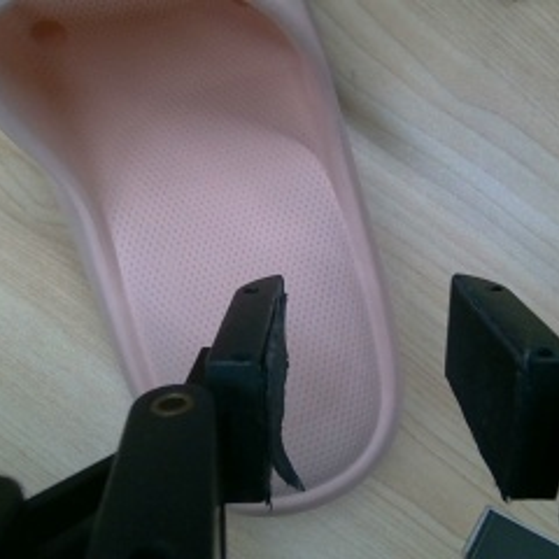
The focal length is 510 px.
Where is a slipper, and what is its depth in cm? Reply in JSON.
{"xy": [164, 98], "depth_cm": 16.2}
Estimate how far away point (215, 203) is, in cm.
15.6
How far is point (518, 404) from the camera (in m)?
0.073
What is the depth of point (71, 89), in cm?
15.9
